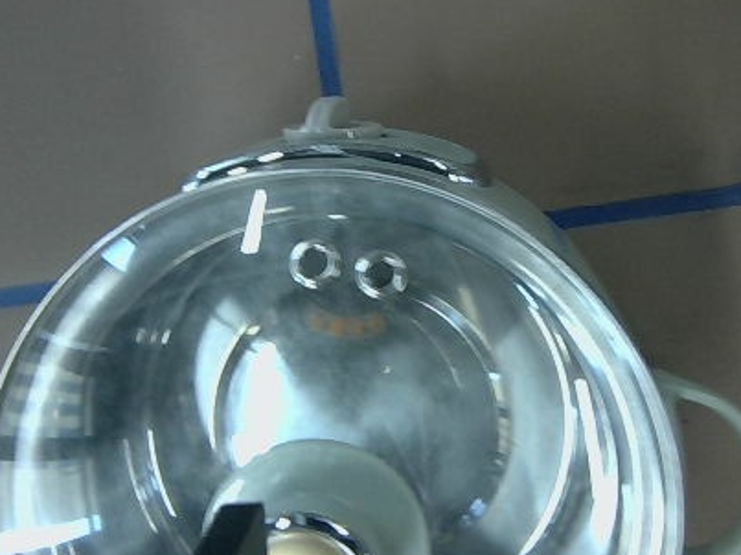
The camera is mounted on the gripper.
Prompt: What is the forward (approach-axis) distance from the jaw tips to the pot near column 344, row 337? Tell me briefly.
Response: Approx. 18.5cm.

Prompt: Whether the pot is to the gripper's right. Return a boolean.
Response: False

